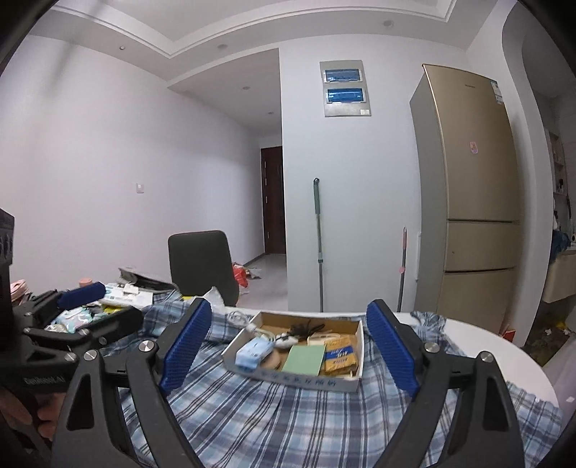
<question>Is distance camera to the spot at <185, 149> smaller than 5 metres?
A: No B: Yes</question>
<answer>B</answer>
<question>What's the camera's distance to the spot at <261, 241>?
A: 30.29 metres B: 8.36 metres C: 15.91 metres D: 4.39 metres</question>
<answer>D</answer>
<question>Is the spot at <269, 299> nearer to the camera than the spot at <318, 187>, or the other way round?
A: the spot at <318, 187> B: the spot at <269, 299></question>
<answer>A</answer>
